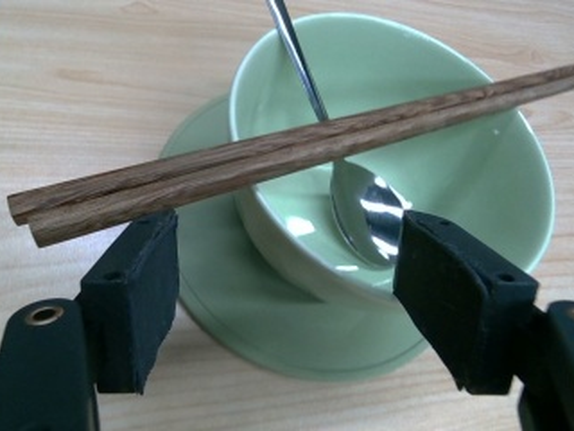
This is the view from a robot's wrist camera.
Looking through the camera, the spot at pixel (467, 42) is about 31.2 centimeters away.
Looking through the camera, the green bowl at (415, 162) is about 19.8 centimeters away.
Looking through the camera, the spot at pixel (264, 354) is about 15.6 centimeters away.
